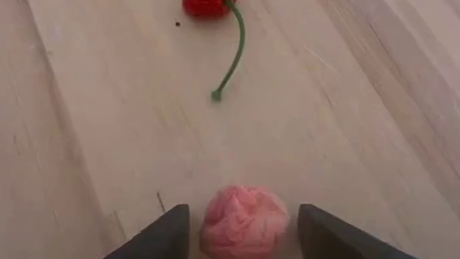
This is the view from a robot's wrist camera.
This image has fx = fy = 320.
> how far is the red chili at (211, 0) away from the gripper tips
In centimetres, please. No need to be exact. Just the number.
8
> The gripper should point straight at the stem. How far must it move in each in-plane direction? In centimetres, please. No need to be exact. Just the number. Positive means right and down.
[-1, -4]
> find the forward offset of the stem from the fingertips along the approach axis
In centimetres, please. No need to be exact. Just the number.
3
